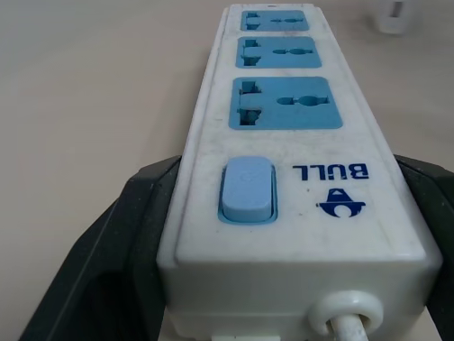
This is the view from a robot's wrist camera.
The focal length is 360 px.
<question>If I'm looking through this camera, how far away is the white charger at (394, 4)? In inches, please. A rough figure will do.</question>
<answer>10 inches or so.</answer>
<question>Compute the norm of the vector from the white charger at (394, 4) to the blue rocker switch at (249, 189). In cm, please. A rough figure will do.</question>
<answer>Somewhere around 24 centimeters.</answer>
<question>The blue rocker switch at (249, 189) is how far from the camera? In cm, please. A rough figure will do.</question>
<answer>Approximately 8 centimeters.</answer>
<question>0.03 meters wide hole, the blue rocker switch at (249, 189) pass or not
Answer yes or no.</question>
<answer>Yes.</answer>
